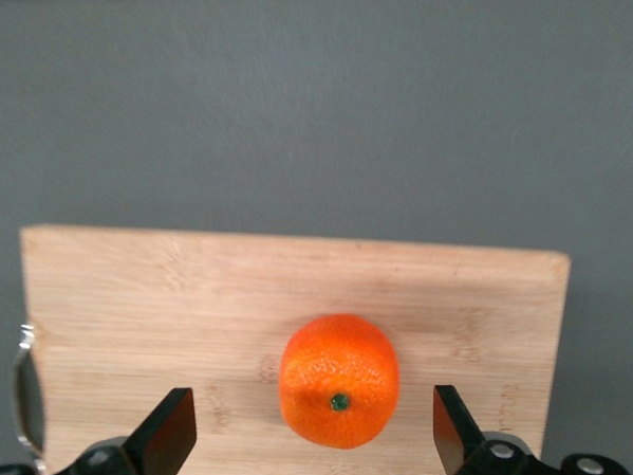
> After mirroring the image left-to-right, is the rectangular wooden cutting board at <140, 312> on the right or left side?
right
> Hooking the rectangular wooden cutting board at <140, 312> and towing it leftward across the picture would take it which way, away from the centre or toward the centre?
away from the centre
